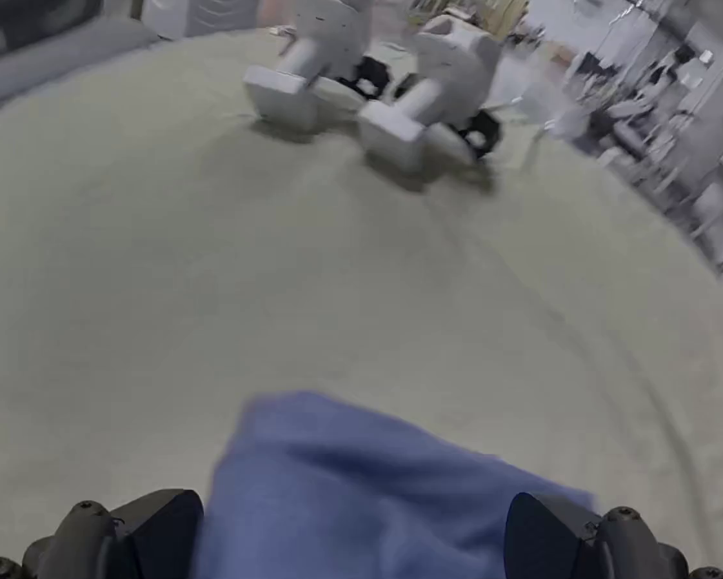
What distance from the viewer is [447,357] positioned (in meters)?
0.232

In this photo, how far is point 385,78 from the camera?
0.396 meters

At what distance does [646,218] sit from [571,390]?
2.044 ft

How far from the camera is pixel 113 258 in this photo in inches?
8.15

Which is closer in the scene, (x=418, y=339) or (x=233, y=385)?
(x=233, y=385)

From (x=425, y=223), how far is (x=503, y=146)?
308 mm

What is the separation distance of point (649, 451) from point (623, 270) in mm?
262

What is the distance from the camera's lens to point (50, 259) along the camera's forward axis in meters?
0.191

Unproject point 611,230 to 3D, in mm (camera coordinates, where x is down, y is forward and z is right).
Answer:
(-101, 476, 379)

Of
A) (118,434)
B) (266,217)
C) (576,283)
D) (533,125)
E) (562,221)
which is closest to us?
(118,434)

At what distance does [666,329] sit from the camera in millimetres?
362

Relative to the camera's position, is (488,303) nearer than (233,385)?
No

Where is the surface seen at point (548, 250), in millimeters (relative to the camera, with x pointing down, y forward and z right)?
(-46, 363, 201)

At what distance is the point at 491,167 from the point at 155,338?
433 millimetres

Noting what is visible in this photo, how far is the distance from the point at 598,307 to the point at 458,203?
0.596 ft

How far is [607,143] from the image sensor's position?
9.001 feet

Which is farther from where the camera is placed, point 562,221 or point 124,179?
point 562,221

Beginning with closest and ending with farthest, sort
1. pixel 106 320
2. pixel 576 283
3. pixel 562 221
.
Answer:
1. pixel 106 320
2. pixel 576 283
3. pixel 562 221

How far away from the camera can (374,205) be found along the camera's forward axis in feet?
1.028

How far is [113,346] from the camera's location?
0.171 m

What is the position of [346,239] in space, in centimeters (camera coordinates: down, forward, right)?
(-3.8, 27.7, -1.1)

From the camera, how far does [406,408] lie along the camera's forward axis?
20.1 centimetres
